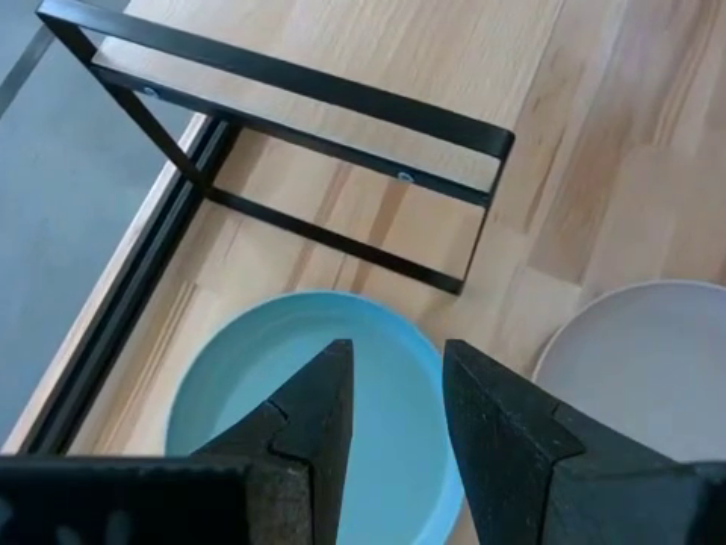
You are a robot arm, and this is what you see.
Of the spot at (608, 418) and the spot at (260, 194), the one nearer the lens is the spot at (608, 418).
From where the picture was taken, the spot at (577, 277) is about 0.327 m away.
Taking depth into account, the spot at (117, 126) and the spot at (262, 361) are 1.405 m apart.
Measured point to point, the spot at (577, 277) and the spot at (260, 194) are 0.232 m apart.
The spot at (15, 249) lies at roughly 1.366 m from the camera.
